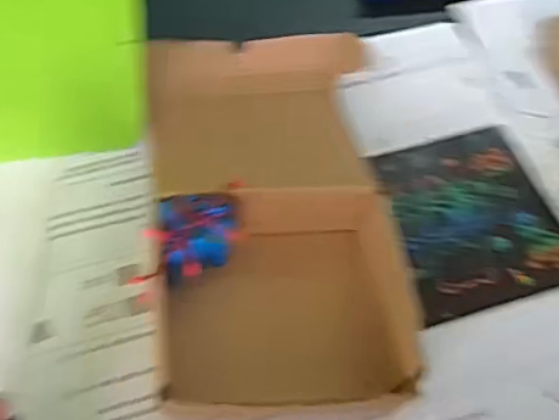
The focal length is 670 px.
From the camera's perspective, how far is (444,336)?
50.5 cm

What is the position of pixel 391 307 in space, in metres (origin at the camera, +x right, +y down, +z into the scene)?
(0.072, 0.064, 0.468)

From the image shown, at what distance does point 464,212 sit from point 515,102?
0.118 m

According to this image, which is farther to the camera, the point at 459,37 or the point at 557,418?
the point at 459,37

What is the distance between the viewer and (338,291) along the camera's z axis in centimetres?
48.5

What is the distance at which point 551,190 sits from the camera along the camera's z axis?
1.875 ft

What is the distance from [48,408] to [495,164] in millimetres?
397

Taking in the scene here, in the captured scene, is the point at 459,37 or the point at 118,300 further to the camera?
the point at 459,37

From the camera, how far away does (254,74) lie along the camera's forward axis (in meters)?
0.579

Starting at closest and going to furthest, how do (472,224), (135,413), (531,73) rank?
(135,413)
(472,224)
(531,73)

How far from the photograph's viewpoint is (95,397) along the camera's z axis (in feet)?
1.464

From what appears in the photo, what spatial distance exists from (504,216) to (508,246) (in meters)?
0.033

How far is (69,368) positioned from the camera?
0.444m

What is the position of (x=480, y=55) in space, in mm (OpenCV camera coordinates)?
(174, -137, 626)

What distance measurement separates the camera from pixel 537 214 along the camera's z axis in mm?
571

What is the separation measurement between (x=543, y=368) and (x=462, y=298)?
0.068 m

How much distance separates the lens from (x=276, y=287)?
0.485m

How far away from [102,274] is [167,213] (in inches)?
2.88

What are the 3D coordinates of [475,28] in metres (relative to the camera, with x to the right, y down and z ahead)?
(0.174, -0.164, 0.641)

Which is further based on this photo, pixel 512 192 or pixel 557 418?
pixel 512 192

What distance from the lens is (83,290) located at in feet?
1.546

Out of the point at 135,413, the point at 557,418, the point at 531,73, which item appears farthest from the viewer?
the point at 531,73
